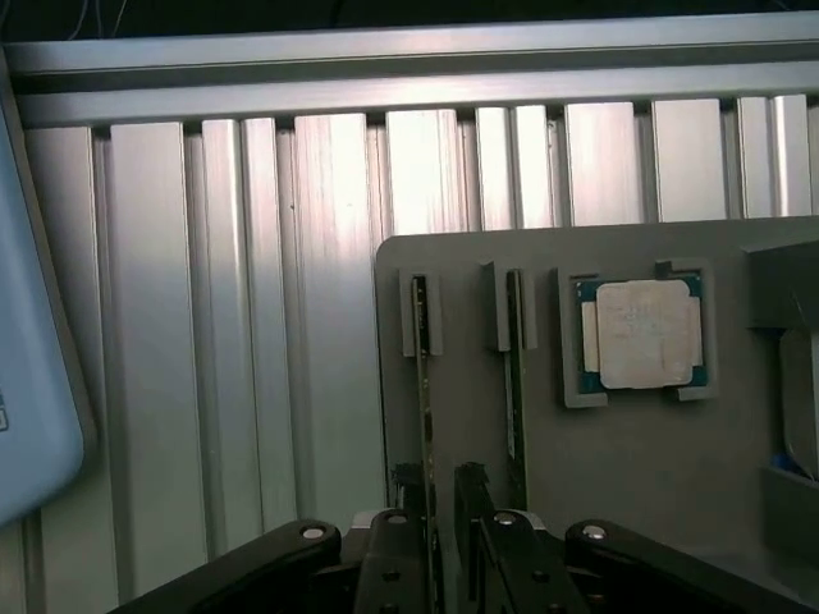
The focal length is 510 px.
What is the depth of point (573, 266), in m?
0.213
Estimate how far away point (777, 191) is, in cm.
22.6
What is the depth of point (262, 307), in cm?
22.1
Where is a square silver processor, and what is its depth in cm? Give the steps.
Location: (641, 325)
Opposite edges: (584, 337), (700, 331)
Size in pixels = sqrt((700 - 584)^2 + (337 - 331)^2) = 116 px
True size ≈ 4.8 cm
Depth = focal length * true size / size in pixels = 510 * 4.8 / 116 = 21.1 cm
